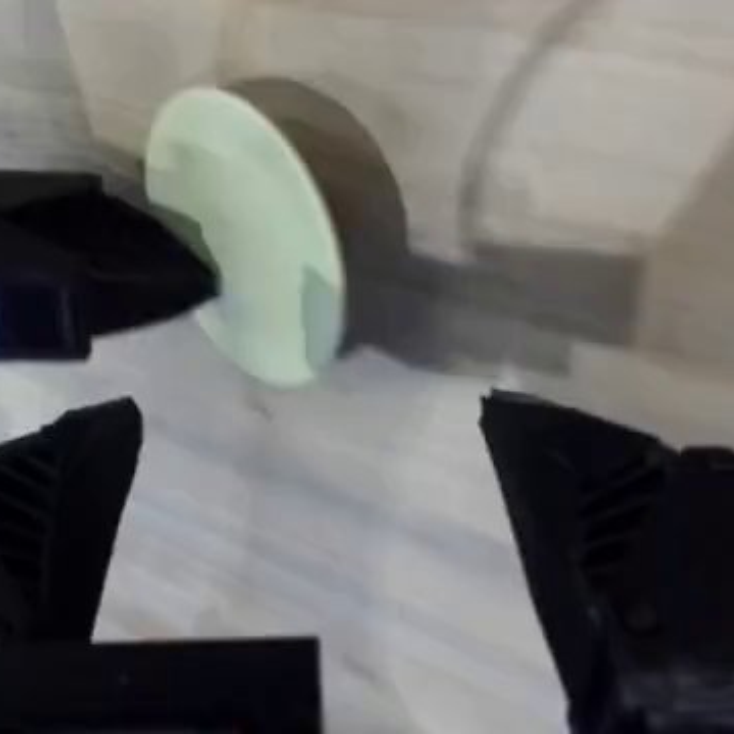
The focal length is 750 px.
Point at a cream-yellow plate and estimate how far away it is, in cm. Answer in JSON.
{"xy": [237, 200], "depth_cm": 28.1}
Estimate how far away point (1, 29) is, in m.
0.327
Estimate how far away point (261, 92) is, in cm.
28.0
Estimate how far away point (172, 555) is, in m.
0.407
